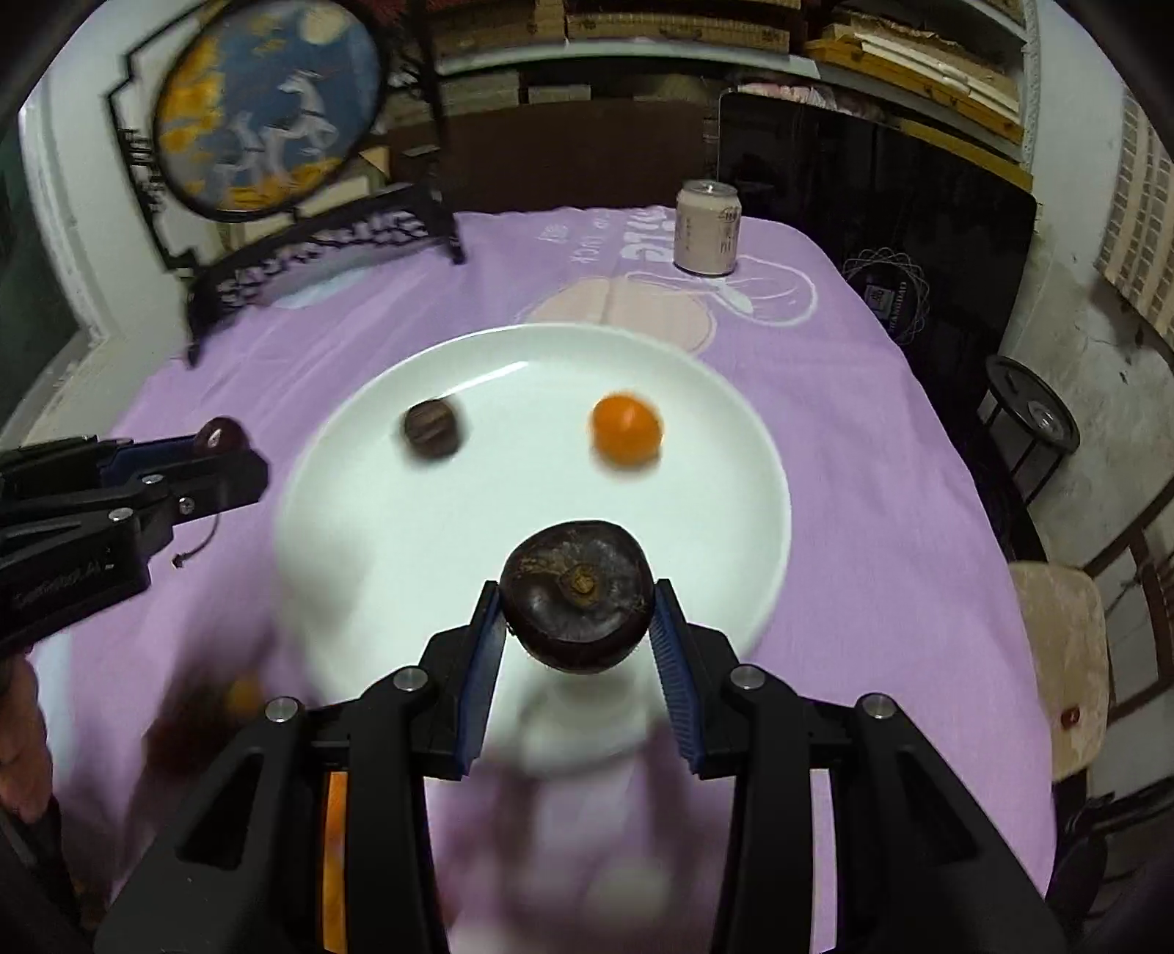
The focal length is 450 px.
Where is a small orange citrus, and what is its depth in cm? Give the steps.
Location: (624, 428)
Edges: (626, 392), (626, 470)
Apparent size = 470 - 392 = 78 px
True size ≈ 4.0 cm
Distance = focal length · true size / apparent size = 450 · 4.0 / 78 = 23.1 cm
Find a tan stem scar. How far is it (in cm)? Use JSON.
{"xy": [583, 583], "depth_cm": 11.2}
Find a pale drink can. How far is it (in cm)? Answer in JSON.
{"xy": [706, 228], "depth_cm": 36.5}
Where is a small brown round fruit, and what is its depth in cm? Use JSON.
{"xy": [432, 428], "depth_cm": 24.4}
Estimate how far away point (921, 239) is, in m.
1.23
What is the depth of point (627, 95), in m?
0.81
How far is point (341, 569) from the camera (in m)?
0.20
